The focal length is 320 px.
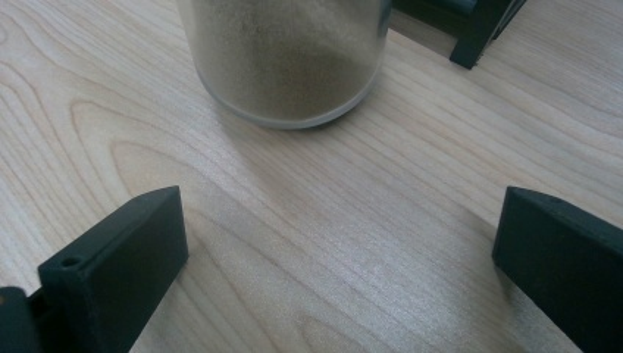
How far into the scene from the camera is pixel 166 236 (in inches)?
2.29

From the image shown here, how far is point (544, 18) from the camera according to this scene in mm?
112

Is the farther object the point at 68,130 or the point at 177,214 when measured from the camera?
the point at 68,130

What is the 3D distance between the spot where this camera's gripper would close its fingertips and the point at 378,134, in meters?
0.030

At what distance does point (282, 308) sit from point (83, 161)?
6.7 centimetres

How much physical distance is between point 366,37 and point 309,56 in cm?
1.4

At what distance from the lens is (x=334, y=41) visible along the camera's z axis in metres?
0.062

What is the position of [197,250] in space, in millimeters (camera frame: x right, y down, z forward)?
(-27, 18, 76)

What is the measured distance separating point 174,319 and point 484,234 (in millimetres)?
74

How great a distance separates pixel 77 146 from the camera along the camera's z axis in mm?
88

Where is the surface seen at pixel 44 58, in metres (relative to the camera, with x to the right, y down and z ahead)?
(-0.086, -0.038, 0.103)

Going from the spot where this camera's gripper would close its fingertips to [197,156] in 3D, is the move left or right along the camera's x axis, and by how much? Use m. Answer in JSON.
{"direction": "left", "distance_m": 0.040}

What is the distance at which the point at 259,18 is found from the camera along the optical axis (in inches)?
2.16

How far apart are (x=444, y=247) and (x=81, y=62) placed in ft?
0.398

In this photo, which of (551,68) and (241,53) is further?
(551,68)

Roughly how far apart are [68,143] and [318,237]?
0.243ft

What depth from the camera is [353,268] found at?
0.074 meters

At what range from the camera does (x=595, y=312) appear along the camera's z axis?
1.80 inches

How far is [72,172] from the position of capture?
84 millimetres

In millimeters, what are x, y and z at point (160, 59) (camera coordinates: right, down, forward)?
(-48, -38, 102)

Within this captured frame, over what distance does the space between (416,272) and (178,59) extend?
0.310 feet

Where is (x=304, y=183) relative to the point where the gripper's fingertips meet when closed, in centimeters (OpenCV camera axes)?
(-1.0, -0.5, -2.9)

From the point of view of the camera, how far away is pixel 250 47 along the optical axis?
0.200 feet

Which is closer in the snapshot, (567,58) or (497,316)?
(497,316)

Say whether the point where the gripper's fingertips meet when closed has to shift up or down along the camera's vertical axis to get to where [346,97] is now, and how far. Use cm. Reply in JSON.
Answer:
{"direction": "up", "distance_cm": 2.6}
